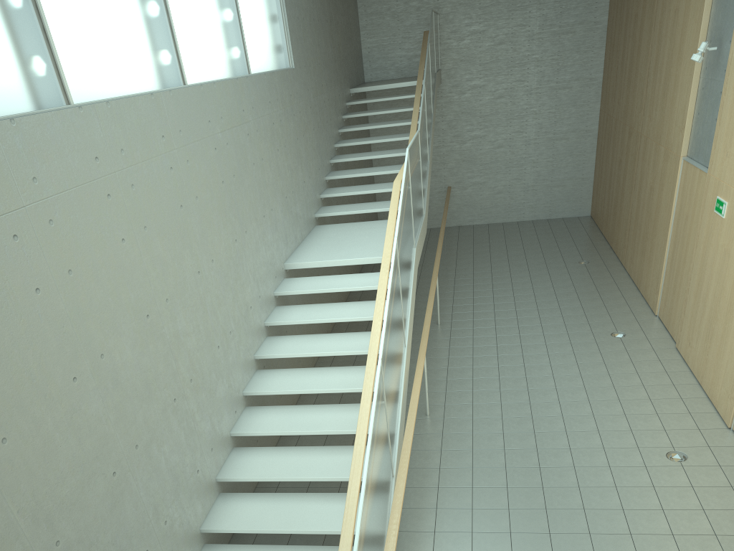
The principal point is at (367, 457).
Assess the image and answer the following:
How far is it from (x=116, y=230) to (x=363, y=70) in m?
10.8

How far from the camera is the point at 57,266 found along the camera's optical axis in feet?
10.8

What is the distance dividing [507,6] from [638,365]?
850 cm

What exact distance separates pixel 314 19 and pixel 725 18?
530 cm

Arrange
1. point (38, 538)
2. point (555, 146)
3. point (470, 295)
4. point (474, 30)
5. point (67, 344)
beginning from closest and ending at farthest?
1. point (38, 538)
2. point (67, 344)
3. point (470, 295)
4. point (474, 30)
5. point (555, 146)

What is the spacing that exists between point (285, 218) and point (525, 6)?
319 inches

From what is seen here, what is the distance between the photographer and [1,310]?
2.90 meters

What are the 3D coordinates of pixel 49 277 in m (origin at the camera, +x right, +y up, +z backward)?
(-1.69, 0.96, -3.23)

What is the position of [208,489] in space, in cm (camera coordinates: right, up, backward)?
(-133, -27, -510)

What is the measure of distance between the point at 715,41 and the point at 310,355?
552 cm

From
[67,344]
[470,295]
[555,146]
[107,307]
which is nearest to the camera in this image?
[67,344]

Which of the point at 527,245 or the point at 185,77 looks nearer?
the point at 185,77

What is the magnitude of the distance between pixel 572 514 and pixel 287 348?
3.20 metres

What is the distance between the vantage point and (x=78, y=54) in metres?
3.54

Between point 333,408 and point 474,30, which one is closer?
point 333,408

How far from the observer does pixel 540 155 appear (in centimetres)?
1285

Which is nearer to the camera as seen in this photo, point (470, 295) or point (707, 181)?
point (707, 181)

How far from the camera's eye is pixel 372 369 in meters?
4.70

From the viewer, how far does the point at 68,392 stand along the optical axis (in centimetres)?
337

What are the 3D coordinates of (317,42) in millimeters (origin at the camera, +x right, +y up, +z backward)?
(-718, 5982, -8780)

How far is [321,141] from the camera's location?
29.4 feet

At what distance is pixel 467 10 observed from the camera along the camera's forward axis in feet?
38.2

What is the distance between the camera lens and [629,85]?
9.87 metres
